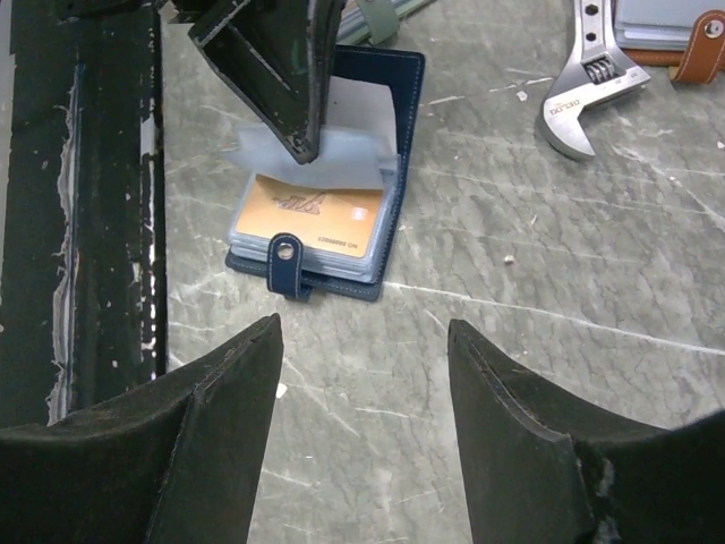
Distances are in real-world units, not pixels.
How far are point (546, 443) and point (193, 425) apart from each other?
5.6 centimetres

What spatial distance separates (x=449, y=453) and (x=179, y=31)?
36.7 centimetres

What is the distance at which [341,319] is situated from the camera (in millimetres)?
306

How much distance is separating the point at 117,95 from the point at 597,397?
395 millimetres

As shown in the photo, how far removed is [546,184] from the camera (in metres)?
0.301

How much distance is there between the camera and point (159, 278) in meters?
0.338

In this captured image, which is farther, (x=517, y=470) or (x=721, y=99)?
(x=721, y=99)

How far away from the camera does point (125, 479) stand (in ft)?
0.202

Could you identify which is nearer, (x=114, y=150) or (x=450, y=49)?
(x=450, y=49)

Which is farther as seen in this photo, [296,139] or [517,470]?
[296,139]

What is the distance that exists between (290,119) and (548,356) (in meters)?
0.196

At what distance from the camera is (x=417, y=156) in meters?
0.322

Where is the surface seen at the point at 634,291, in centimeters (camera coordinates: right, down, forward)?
(15.7, 1.1, 27.6)

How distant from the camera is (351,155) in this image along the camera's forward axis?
0.281 metres

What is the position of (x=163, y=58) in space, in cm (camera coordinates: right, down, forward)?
(-15.4, -16.6, 38.4)

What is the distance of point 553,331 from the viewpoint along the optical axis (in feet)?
0.918

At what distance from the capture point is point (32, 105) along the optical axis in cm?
39.1

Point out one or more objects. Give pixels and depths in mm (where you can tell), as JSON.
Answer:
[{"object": "navy card holder", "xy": [409, 92], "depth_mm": 318}, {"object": "clear pocket sleeve", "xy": [356, 153]}, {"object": "wrench", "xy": [583, 95], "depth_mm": 293}, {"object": "black rail", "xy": [78, 227], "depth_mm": 358}, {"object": "tan-orange credit card", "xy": [312, 221], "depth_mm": 304}]
